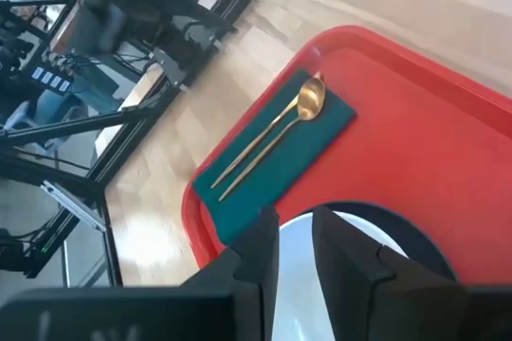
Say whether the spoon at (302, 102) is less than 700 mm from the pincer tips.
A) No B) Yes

B

